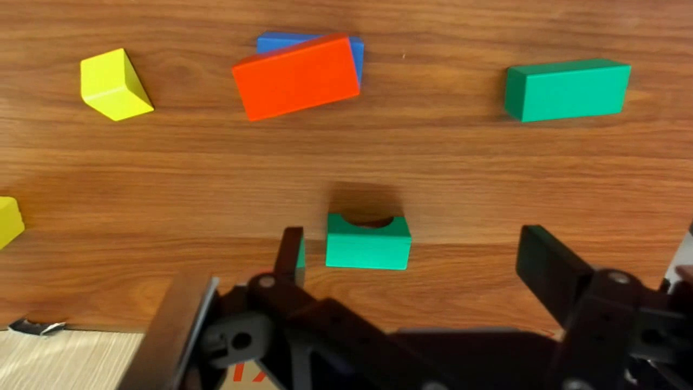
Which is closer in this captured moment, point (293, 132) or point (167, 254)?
point (293, 132)

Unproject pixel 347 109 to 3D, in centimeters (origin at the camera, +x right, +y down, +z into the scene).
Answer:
(0.0, -5.8, 26.4)

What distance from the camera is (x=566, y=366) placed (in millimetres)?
74

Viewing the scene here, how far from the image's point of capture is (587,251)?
1.046 ft

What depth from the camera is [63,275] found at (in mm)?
324

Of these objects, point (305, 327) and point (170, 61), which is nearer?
point (305, 327)

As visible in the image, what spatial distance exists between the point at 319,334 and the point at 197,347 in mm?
31

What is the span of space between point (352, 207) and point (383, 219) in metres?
0.026

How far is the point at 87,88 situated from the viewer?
0.238 metres

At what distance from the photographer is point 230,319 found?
4.14 inches

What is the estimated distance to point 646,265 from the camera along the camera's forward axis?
1.064 feet

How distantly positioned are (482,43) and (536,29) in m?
0.033

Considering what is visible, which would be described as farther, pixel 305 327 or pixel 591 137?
pixel 591 137

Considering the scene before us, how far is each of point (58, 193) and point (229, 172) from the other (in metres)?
0.127

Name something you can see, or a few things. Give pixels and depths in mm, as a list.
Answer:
- Green curved block [368,252]: 280 mm

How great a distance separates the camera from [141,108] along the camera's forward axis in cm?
25.6

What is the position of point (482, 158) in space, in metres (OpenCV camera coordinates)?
(0.096, -0.027, 0.283)

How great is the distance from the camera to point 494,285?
0.335m
